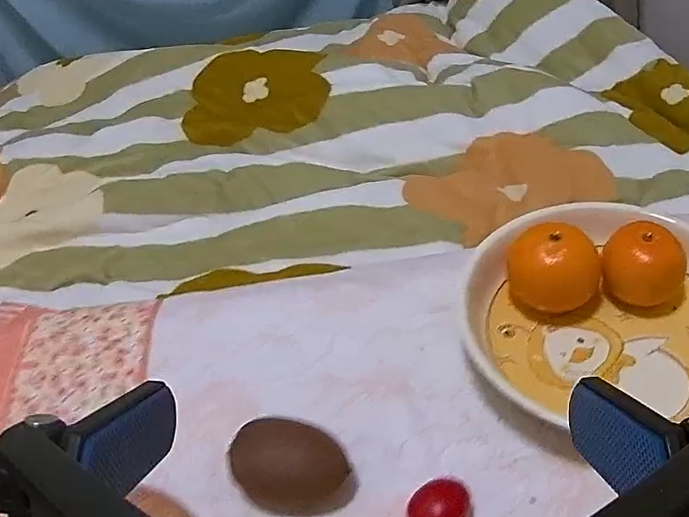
**Question:** With a single light equally far from each, which of the small orange fruit at <549, 260> or the red tomato at <441, 506> would shade a tinier patch of the surface behind it?
**Answer:** the red tomato

**Question:** Should the robot plan a wider path for the red tomato at <441, 506> than for the small orange fruit at <549, 260>?
**Answer:** no

**Question:** A point one quarter of the way from the red tomato at <441, 506> toward the small orange fruit at <549, 260> lies on which side of the red tomato at <441, 506>, left or right?
**Answer:** right

**Question:** If the camera were pointing due north, would the small orange fruit at <549, 260> be east or west of the red tomato at <441, 506>?
**Answer:** east

